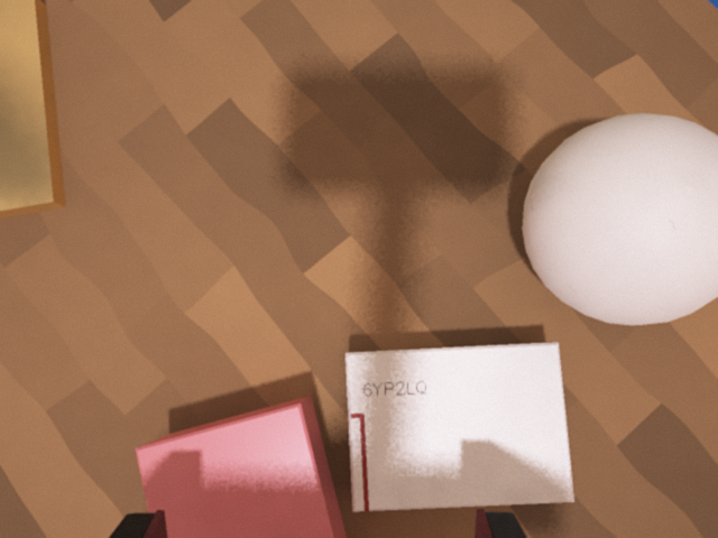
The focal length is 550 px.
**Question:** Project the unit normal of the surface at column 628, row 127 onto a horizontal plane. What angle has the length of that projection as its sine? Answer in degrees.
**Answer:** 48

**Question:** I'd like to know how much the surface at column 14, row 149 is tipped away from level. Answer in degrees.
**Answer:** 0

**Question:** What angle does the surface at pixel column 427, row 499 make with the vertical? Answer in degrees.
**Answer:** 90

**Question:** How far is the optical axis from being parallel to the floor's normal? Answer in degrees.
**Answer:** 8

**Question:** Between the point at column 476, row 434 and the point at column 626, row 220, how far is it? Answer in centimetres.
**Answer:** 7.5

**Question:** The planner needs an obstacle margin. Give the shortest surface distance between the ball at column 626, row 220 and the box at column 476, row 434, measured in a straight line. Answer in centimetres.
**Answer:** 1.1

